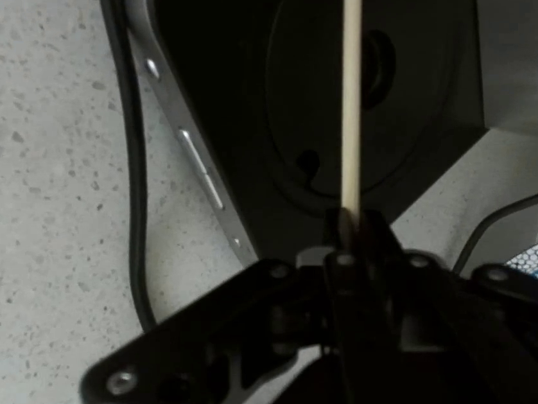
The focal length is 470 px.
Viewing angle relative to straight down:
43 deg
